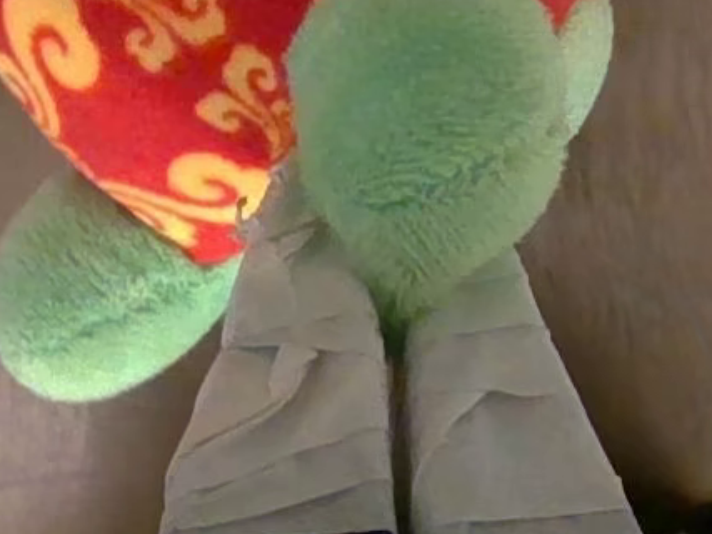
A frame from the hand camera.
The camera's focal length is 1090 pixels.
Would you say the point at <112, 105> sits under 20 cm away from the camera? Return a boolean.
true
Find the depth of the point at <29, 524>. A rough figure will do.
roughly 70 cm
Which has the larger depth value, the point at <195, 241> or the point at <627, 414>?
the point at <627, 414>
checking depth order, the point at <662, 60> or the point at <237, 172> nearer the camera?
the point at <237, 172>
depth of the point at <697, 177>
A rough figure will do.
roughly 82 cm
